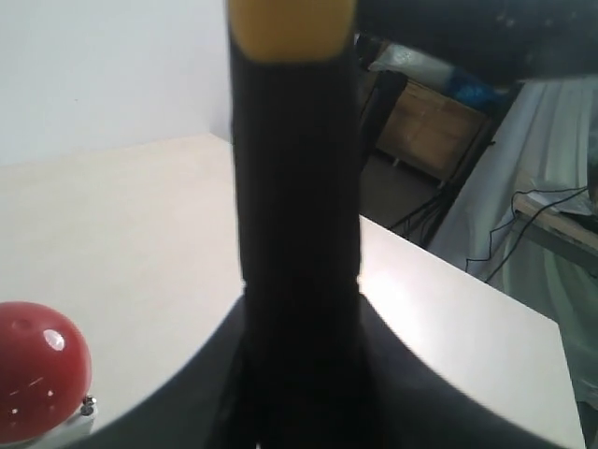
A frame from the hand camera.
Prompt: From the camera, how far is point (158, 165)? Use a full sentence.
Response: The camera is separated from point (158, 165) by 72.3cm.

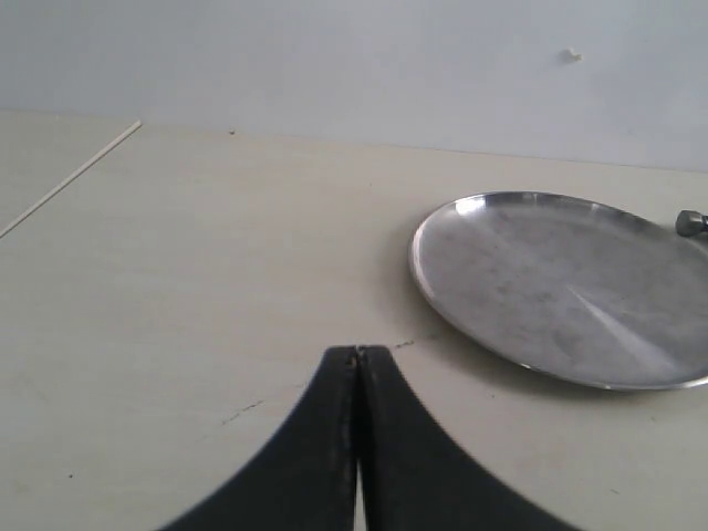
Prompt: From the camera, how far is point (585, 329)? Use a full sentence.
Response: The camera is separated from point (585, 329) by 39.3cm.

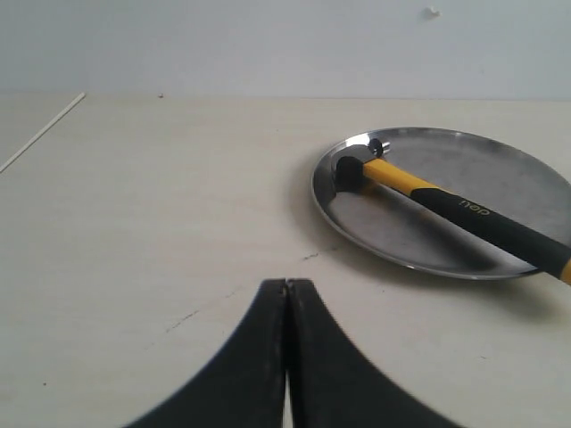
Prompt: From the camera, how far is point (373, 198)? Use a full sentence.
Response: The camera is separated from point (373, 198) by 44.1cm.

